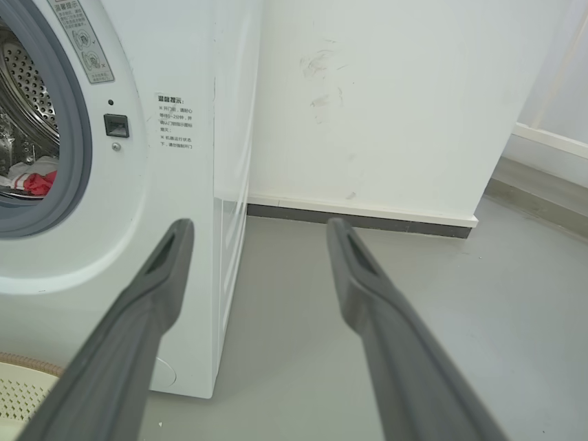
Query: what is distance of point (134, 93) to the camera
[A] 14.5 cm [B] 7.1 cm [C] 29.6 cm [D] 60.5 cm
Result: C
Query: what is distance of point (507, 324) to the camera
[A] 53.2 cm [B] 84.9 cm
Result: B
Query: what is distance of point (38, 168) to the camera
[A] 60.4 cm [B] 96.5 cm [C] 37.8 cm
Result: A
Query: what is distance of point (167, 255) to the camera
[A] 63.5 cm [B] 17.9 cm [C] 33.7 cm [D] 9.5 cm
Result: D
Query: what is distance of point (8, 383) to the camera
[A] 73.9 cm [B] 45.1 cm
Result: B
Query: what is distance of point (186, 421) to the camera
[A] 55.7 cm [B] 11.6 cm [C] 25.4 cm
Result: A
